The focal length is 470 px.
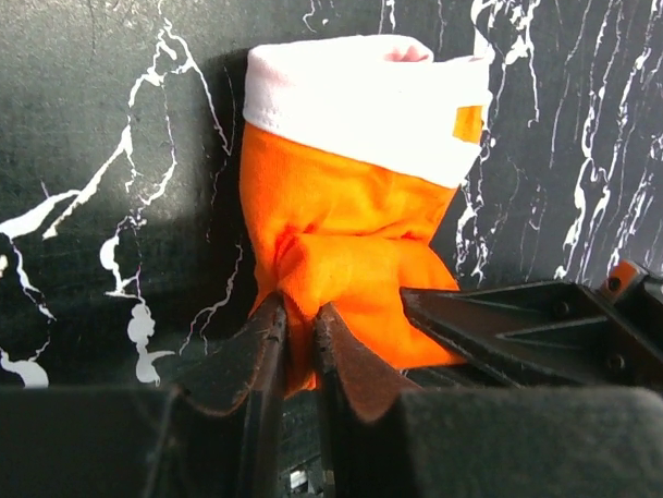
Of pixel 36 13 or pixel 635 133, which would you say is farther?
pixel 635 133

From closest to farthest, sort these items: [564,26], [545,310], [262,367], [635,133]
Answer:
[262,367] → [545,310] → [564,26] → [635,133]

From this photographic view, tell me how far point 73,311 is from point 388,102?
4.40 inches

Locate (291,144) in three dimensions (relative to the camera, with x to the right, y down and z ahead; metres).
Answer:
(-0.012, -0.030, 0.136)

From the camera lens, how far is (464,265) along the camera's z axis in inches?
10.34

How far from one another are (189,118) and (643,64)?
0.349 metres

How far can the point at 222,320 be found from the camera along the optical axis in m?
0.165

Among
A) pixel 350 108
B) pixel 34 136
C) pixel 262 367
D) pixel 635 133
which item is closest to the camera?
pixel 262 367

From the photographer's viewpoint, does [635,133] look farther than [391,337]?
Yes

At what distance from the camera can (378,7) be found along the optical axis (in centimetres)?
17.1

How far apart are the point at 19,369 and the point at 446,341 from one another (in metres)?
0.135

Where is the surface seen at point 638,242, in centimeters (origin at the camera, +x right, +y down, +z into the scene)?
(29.0, -0.6, 45.8)

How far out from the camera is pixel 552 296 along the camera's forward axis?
0.655ft

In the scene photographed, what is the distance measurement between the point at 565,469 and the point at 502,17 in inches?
9.23

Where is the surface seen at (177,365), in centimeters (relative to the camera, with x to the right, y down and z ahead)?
(-5.3, 4.0, 15.8)

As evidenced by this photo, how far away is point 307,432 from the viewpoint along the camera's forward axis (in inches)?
8.43

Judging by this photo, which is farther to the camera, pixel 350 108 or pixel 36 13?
pixel 350 108

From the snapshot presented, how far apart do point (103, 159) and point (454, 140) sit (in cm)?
11.5

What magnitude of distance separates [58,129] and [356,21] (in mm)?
106

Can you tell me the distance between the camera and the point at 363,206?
0.507 feet

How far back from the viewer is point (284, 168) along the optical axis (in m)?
0.137

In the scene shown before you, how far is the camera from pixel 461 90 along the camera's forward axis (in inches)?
6.49

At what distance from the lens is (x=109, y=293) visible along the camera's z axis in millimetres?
135
